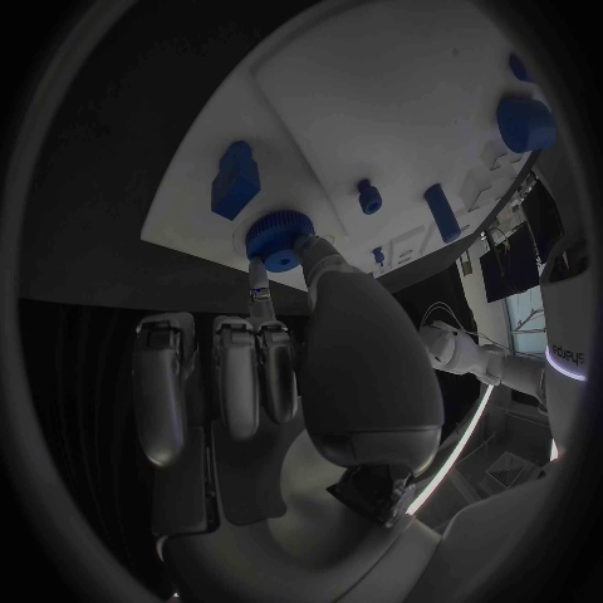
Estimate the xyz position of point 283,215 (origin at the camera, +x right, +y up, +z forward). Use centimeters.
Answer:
(-1.1, 5.1, 11.8)

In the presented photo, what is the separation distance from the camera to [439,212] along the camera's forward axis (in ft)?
0.318

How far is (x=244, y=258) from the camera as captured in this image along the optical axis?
0.159m

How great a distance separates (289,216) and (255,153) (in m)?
0.049

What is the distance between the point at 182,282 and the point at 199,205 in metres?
0.111

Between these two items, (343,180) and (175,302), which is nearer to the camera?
(343,180)

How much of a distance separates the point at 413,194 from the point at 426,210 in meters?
0.075

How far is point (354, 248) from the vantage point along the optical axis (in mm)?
202

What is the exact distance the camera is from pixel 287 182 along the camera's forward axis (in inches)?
3.76

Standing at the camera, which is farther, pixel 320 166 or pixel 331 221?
pixel 331 221

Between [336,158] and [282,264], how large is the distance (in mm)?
86

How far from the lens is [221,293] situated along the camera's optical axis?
8.99 inches

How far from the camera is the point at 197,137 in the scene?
2.17 inches

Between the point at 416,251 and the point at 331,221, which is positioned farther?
the point at 416,251

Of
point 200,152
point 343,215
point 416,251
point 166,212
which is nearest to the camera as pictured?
point 200,152

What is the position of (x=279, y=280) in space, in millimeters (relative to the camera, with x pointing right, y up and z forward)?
(-25, 23, 233)

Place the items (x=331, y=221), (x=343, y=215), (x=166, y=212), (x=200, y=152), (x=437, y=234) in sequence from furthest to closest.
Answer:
1. (x=437, y=234)
2. (x=331, y=221)
3. (x=343, y=215)
4. (x=166, y=212)
5. (x=200, y=152)

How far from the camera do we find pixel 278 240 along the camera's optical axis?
125 mm

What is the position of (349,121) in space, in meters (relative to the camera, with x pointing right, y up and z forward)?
(0.022, 0.062, 0.055)

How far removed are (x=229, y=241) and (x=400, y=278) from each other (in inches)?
19.32

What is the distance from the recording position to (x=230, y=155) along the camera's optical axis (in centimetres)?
6.3

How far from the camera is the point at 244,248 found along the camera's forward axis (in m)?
0.145

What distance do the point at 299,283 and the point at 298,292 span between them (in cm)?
5.1
